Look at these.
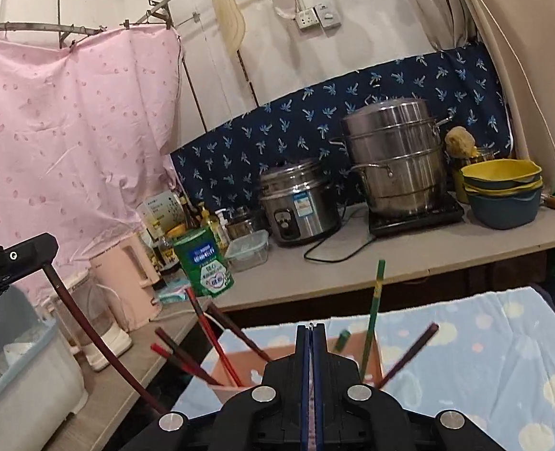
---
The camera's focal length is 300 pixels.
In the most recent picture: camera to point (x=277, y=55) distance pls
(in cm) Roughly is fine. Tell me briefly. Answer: 117 cm or so.
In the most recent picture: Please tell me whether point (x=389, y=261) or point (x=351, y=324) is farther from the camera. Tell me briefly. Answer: My answer is point (x=389, y=261).
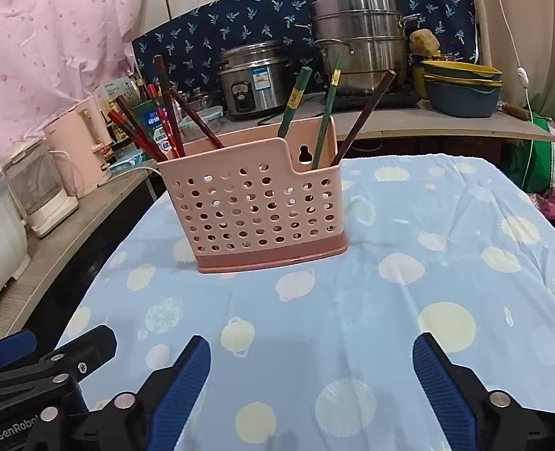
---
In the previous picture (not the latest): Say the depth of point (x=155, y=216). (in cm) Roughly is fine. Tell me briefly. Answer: Approximately 121 cm.
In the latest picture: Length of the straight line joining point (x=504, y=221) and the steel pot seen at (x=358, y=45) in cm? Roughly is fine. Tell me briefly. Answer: Looks like 63 cm.
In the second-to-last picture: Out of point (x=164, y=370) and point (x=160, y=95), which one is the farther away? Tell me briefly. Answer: Looks like point (x=160, y=95).
